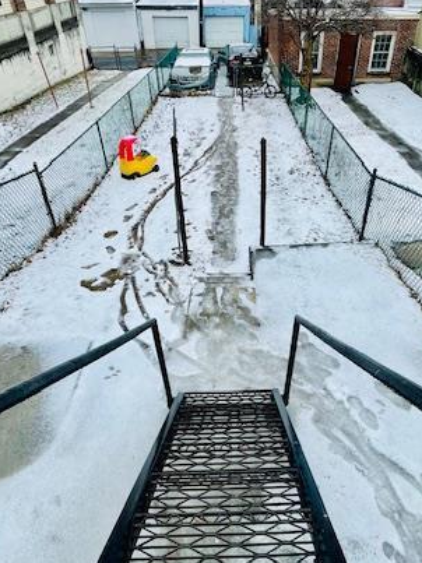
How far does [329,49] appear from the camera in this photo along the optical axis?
1602 cm

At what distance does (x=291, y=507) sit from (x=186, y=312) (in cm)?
316

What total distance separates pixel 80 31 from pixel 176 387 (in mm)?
23611

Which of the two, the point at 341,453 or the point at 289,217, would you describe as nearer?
the point at 341,453

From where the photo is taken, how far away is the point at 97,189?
31.8 feet

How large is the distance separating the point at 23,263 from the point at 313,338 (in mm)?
5124

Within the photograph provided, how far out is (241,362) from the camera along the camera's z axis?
187 inches

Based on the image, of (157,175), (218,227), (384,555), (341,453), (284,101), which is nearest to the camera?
(384,555)

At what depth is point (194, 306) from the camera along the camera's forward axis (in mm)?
5709

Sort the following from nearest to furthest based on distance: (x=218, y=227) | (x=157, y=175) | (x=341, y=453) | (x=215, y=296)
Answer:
(x=341, y=453) → (x=215, y=296) → (x=218, y=227) → (x=157, y=175)

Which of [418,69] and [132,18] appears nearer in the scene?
[418,69]

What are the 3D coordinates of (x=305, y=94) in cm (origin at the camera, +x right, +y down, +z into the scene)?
(296, -587, 1119)

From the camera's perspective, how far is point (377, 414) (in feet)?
13.0

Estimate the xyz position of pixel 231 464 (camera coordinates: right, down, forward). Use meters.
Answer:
(0.16, 1.29, 3.04)

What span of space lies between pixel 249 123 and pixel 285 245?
797 centimetres

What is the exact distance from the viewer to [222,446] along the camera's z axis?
3.34 m

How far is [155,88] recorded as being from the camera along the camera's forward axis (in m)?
15.9

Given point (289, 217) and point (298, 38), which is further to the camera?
point (298, 38)

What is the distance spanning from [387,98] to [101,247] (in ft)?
48.3

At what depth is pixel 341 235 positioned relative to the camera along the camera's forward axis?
24.7 ft

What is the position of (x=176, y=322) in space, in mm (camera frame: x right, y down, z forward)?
(-454, 515, 5461)

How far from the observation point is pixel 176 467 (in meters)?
3.15

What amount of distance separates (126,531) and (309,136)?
38.4 feet
